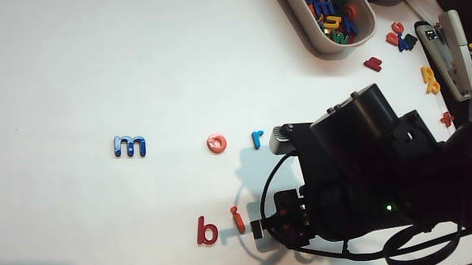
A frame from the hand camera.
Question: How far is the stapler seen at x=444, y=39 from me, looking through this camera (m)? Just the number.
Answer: 0.696

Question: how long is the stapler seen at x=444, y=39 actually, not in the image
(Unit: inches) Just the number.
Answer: 6.1

